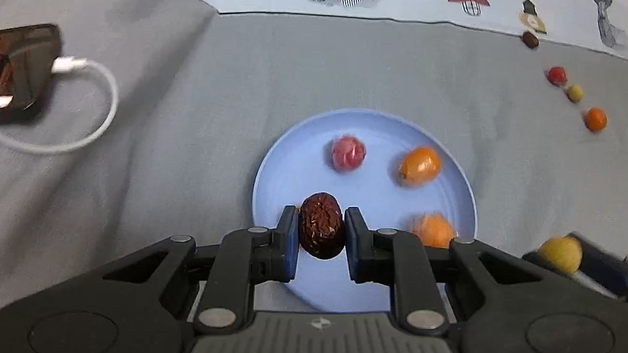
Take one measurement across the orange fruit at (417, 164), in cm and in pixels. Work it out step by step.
Real size ~ 3.4 cm
Edge pixels: (411, 151), (427, 182)
Size in the image = sqrt((427 - 411)**2 + (182 - 151)**2) = 35 px
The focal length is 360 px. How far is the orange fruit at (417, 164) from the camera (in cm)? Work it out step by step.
Distance from the camera = focal length * real size / size in the image = 360 * 3.4 / 35 = 35.0 cm
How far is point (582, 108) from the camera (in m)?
0.444
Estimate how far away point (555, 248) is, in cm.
15.3
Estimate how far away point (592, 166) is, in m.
0.379
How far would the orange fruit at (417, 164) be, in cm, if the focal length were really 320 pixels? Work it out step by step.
Distance from the camera = focal length * real size / size in the image = 320 * 3.4 / 35 = 31.1 cm
